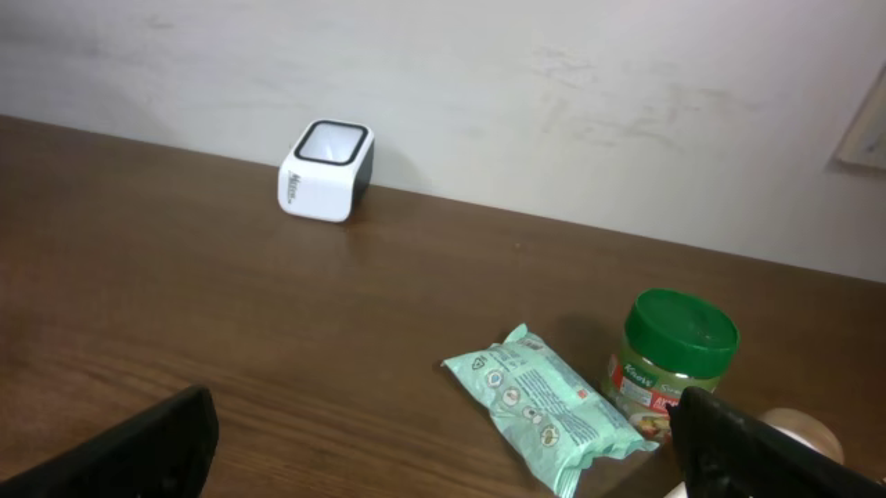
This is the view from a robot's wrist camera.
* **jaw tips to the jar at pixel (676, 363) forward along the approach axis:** 14.9 centimetres
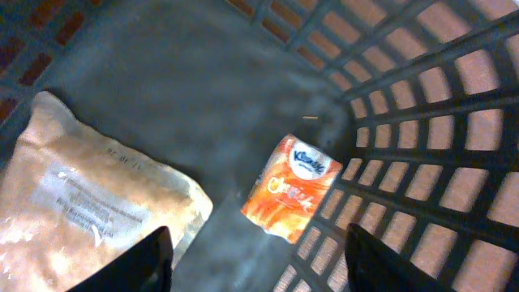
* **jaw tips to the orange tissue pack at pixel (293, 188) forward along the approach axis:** 10.1 centimetres
